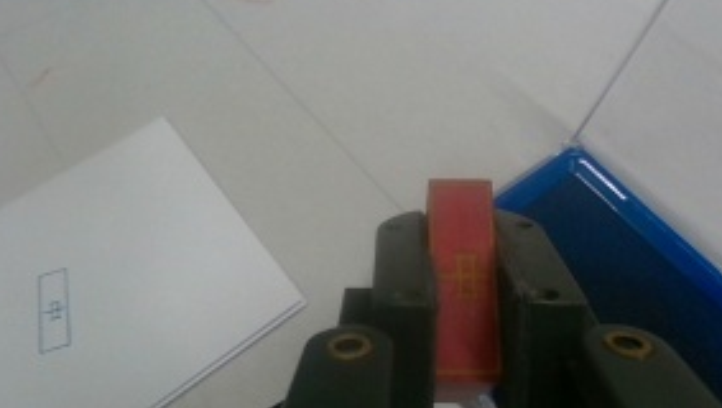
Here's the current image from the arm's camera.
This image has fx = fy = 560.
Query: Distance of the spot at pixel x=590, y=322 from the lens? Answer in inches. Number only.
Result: 2.9
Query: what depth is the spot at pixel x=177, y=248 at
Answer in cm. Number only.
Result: 20.4
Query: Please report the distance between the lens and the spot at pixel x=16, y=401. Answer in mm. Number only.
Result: 179
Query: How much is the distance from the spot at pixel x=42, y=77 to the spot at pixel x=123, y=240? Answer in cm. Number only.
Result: 10.3
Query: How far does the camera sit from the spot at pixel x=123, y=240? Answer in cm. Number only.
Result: 20.8
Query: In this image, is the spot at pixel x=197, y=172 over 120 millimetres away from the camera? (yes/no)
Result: yes
